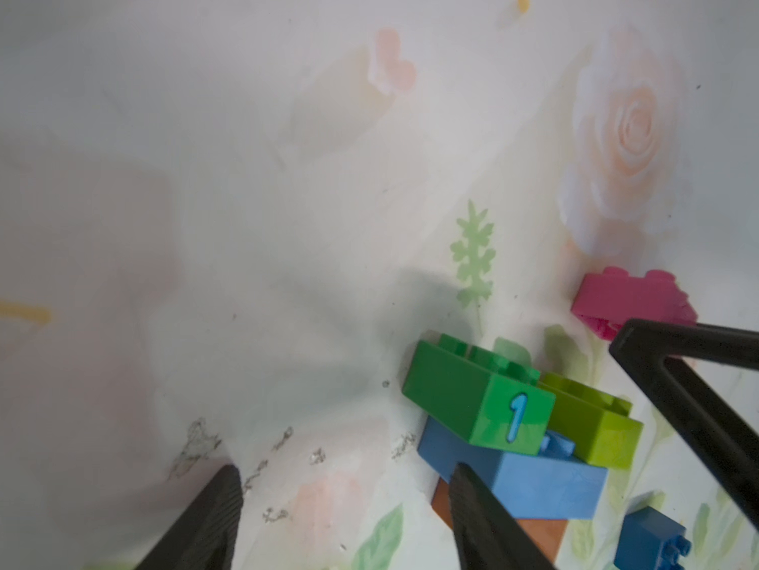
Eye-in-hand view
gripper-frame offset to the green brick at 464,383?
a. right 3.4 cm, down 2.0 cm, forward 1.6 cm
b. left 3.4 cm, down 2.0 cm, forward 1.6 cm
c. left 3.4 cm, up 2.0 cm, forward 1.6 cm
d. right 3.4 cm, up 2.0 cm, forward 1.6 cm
d
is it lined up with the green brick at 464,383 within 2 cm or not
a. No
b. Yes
a
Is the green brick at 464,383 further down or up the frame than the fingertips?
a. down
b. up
b
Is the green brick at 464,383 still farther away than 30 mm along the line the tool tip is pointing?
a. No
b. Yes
a
